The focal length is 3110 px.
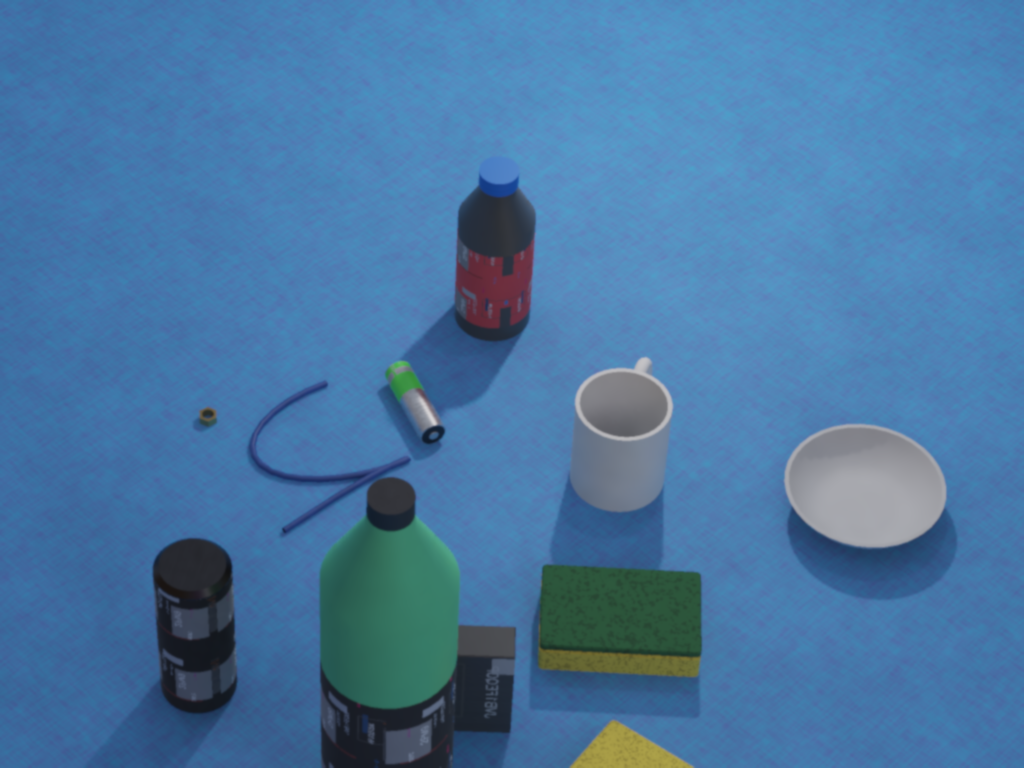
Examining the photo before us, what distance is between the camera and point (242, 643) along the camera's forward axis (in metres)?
2.195

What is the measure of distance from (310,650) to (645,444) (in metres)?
0.282

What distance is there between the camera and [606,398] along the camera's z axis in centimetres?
229.6

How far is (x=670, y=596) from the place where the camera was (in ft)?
7.220

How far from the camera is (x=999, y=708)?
2182 mm

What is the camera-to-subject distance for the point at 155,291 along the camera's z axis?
2.423 m

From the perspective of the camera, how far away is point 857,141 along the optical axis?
257.1 cm

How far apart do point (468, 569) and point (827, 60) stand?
638 millimetres

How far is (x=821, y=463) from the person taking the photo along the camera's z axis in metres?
2.315

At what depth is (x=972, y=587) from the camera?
7.399 ft

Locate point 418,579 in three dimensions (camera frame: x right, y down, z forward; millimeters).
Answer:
(-57, 120, 1907)

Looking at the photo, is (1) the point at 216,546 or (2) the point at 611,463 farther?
(2) the point at 611,463

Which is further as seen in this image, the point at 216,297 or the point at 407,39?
the point at 407,39

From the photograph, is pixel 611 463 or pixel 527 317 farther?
pixel 527 317

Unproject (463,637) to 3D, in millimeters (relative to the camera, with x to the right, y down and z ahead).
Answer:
(-33, 171, 2097)

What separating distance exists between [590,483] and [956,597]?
27.7cm

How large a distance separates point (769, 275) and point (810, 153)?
148 millimetres
